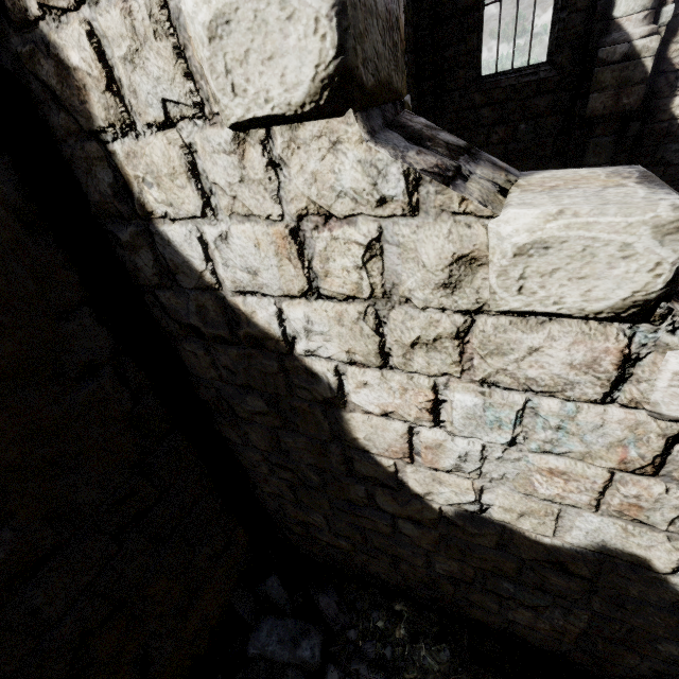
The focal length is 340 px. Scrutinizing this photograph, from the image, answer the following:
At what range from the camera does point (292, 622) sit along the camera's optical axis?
4418 mm

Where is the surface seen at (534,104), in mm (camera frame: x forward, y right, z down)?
(8578, 4919, -5938)

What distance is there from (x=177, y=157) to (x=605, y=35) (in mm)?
10153

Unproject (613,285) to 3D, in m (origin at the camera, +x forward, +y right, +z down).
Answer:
(1.33, 1.07, -0.21)

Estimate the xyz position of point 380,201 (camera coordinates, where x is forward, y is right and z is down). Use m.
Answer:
(1.50, 0.18, -0.61)

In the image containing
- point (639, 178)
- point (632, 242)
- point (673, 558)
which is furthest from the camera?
point (673, 558)

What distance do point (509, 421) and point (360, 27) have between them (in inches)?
79.3

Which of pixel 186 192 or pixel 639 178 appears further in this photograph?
pixel 186 192

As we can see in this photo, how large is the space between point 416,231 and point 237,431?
275 centimetres

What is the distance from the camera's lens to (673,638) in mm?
2648

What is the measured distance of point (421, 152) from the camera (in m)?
1.52

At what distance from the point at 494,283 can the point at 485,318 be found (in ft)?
0.66

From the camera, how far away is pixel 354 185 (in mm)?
1500

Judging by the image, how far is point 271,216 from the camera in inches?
69.4

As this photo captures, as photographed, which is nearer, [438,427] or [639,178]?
[639,178]

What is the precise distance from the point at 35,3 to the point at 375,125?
5.46 ft

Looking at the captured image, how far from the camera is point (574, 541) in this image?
2.43m

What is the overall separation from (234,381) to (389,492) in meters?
1.67

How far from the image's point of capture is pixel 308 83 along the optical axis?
1.31 metres

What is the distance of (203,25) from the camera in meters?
1.31

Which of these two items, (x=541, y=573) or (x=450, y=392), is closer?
(x=450, y=392)

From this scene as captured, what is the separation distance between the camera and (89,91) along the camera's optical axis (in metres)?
1.73

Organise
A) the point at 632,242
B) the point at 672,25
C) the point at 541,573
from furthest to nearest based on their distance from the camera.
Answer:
the point at 672,25 → the point at 541,573 → the point at 632,242
